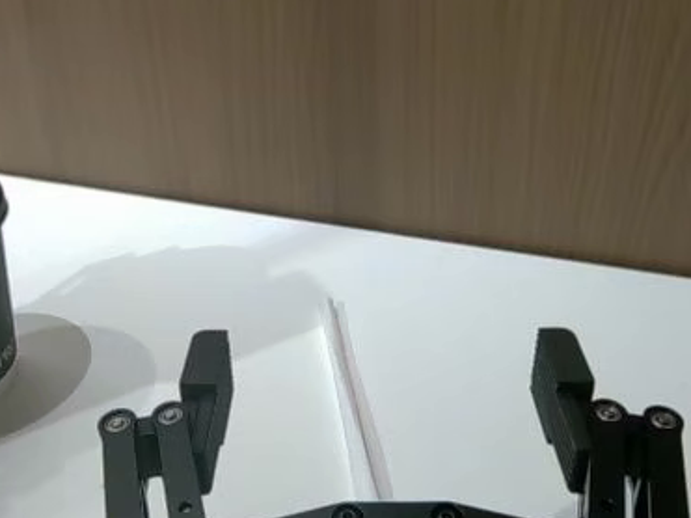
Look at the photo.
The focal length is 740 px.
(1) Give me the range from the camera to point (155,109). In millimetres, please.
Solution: 452 millimetres
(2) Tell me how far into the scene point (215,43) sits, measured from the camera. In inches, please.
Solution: 16.2 inches
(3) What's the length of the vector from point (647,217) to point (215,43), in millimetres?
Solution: 263 millimetres
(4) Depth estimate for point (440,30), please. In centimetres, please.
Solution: 37.6 centimetres
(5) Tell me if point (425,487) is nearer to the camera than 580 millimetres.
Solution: Yes
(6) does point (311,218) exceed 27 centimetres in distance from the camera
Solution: Yes
